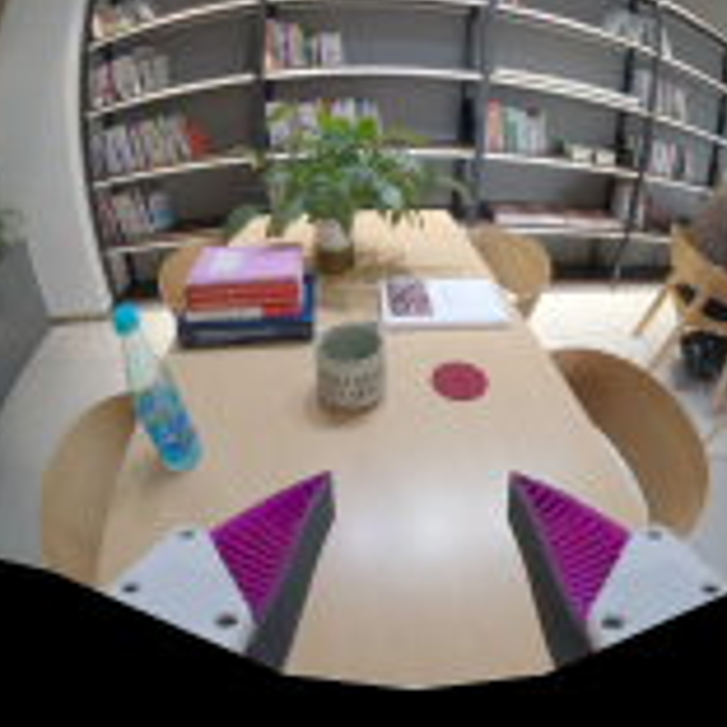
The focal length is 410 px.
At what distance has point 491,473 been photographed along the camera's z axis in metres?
0.488

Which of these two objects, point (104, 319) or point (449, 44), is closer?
point (449, 44)

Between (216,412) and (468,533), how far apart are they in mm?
388

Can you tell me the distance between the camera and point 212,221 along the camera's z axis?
7.032ft

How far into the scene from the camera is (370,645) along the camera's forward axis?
329 millimetres

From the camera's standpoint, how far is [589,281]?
7.707 feet

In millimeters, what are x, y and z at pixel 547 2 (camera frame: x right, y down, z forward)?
(966, -2018, 1405)

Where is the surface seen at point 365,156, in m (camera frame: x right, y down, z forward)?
(-0.005, -0.420, 0.756)

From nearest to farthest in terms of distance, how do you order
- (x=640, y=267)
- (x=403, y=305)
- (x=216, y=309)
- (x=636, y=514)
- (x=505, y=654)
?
(x=505, y=654)
(x=636, y=514)
(x=216, y=309)
(x=403, y=305)
(x=640, y=267)

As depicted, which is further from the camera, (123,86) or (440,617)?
(123,86)

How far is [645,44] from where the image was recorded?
134.8 cm

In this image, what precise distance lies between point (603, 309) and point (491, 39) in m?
1.670

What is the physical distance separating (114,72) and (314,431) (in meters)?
2.230

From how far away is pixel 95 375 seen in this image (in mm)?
1796

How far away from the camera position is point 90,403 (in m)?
1.636

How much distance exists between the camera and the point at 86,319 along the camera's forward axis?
218.7 cm

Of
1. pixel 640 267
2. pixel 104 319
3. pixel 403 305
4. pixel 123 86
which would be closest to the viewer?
pixel 403 305

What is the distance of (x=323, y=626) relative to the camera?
34.6 centimetres

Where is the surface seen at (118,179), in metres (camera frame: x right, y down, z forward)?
(-1.359, -0.921, 1.719)

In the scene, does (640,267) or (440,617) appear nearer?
(440,617)

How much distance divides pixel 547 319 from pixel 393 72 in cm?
152.9

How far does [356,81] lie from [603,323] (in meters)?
1.931

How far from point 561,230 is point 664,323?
892mm
